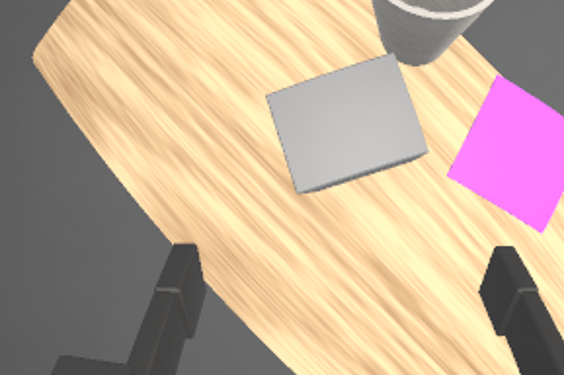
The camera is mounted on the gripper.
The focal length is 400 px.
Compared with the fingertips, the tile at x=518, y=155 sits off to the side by 12.7cm right.
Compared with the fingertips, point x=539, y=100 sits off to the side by 14.7cm right.
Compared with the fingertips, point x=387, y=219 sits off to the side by 3.9cm right.
